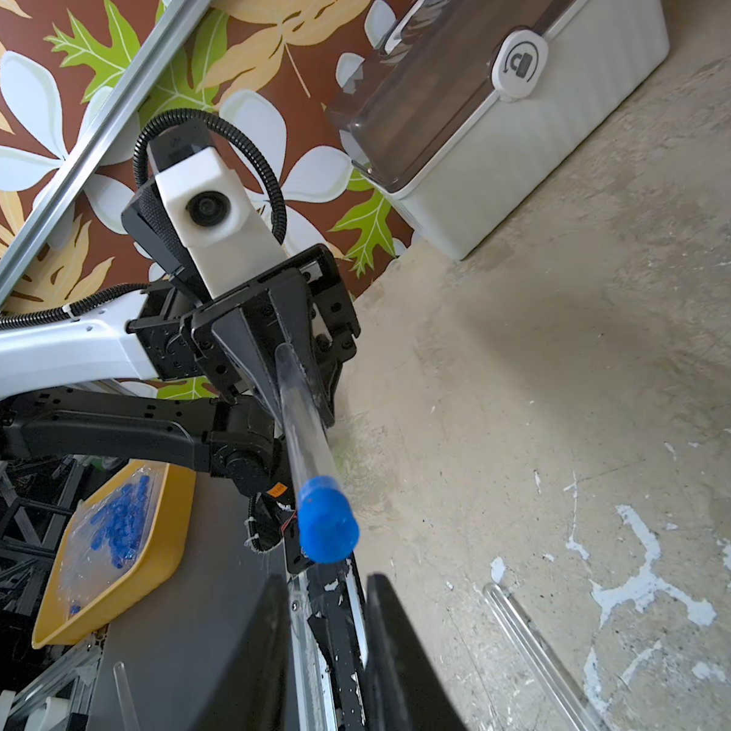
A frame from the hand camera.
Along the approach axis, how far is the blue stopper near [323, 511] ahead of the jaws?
Something like 0.8 inches.
